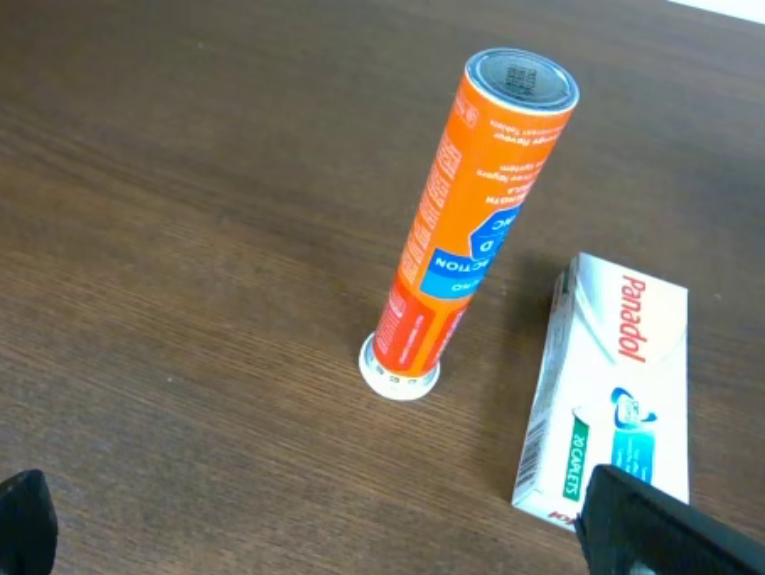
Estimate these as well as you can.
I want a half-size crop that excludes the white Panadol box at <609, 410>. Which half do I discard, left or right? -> Right.
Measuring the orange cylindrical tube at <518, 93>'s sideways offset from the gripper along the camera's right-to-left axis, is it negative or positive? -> Negative.
